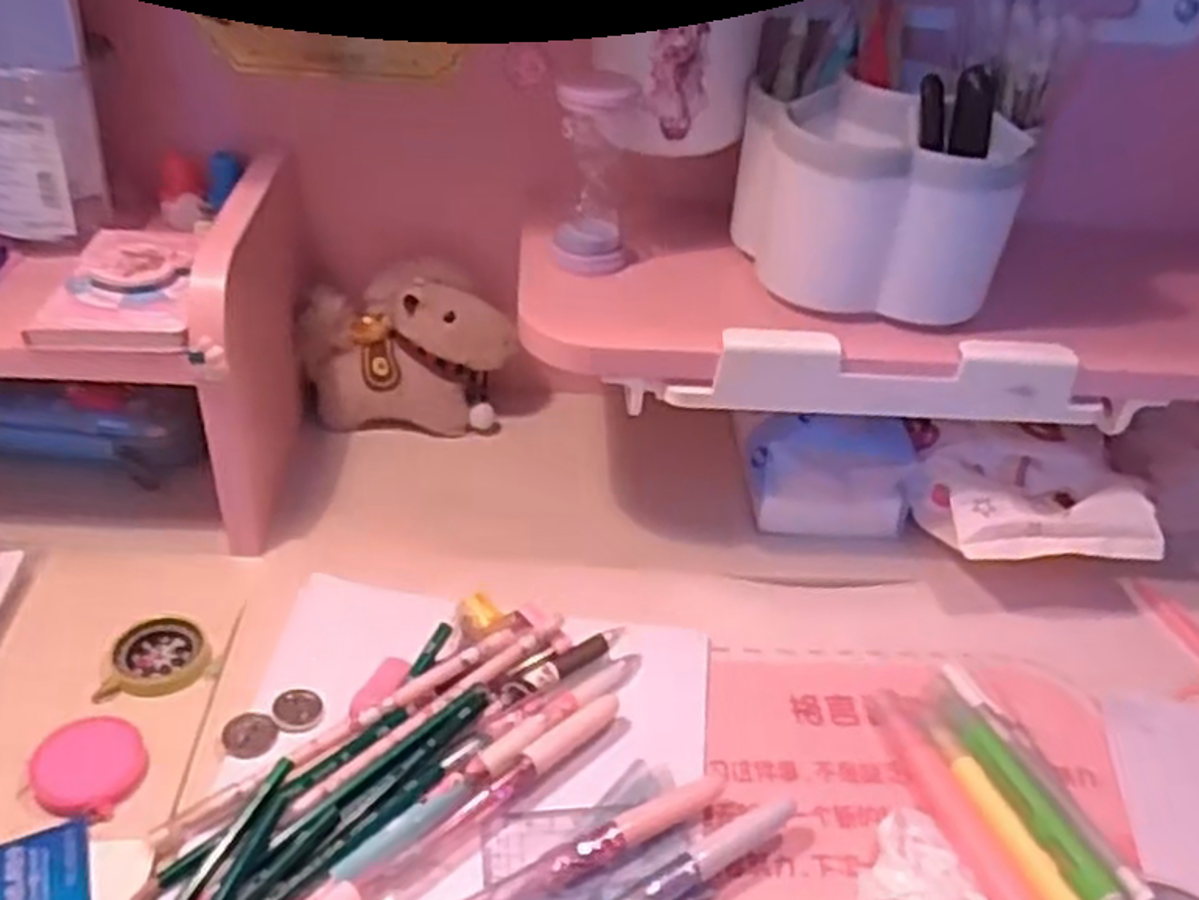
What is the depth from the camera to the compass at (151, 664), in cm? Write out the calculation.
Edge pixels: (104, 663), (212, 653)
Real size across the view ≈ 5.3 cm
Size in the image = sqrt((212 - 104)^2 + (663 - 653)^2) = 108 px
Focal length ≈ 1050 px
Distance from the camera = focal length * real size / size in the image = 1050 * 5.3 / 108 = 51.5 cm
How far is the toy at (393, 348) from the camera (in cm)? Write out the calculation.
Edge pixels: (297, 348), (518, 348)
Real size across the view ≈ 13.9 cm
Size in the image = 518 - 297 = 221 px
Distance from the camera = focal length * real size / size in the image = 1050 * 13.9 / 221 = 66.0 cm
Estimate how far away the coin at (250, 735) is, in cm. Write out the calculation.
Edge pixels: (221, 735), (279, 735)
Real size across the view ≈ 2.6 cm
Size in the image = 279 - 221 = 58 px
Distance from the camera = focal length * real size / size in the image = 1050 * 2.6 / 58 = 47.1 cm
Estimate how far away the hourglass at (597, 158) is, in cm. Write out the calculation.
Edge pixels: (599, 69), (596, 275)
Real size across the view ≈ 10.9 cm
Size in the image = sqrt((599 - 596)^2 + (275 - 69)^2) = 206 px
Distance from the camera = focal length * real size / size in the image = 1050 * 10.9 / 206 = 55.6 cm
